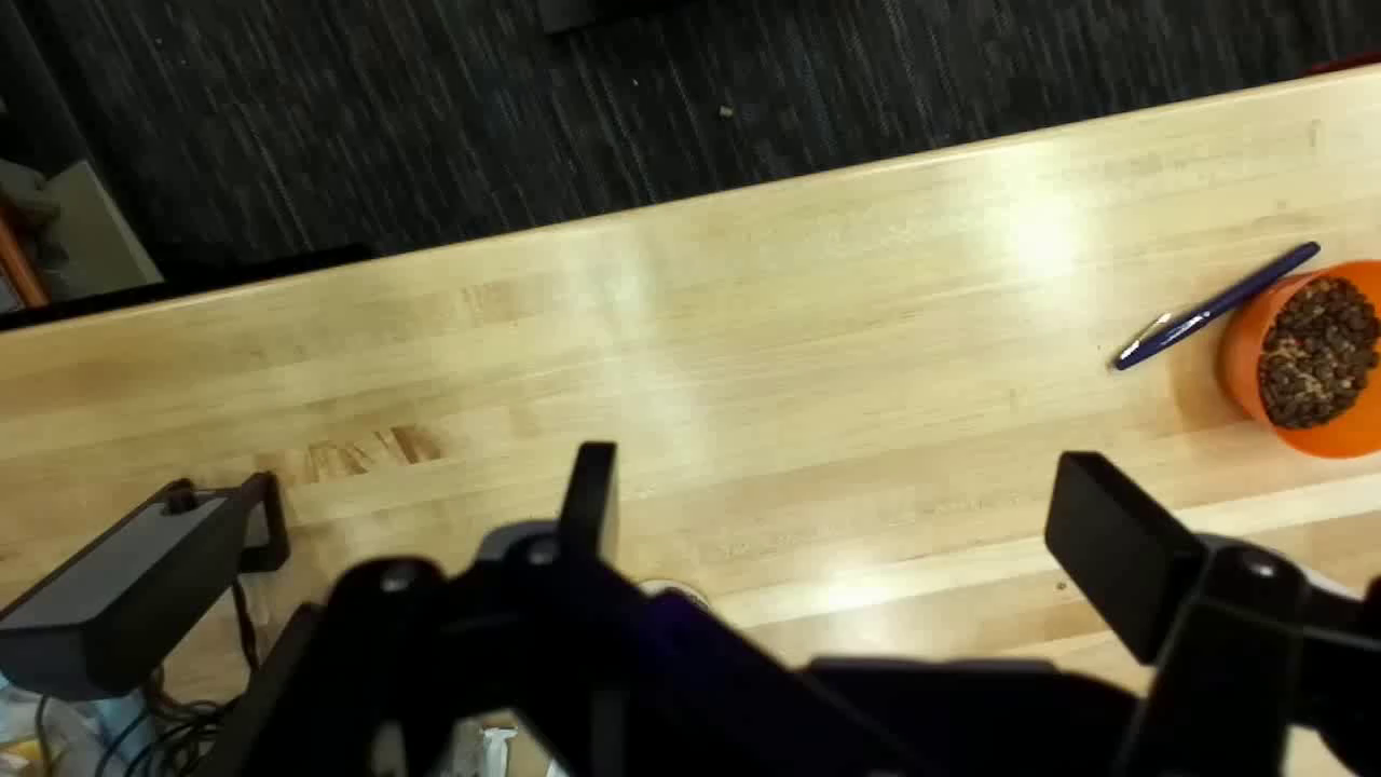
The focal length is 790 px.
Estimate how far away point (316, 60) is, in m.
1.301
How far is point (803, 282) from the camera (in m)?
0.499
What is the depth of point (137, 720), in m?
0.497
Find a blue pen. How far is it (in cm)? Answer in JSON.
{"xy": [1152, 341], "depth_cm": 50.1}
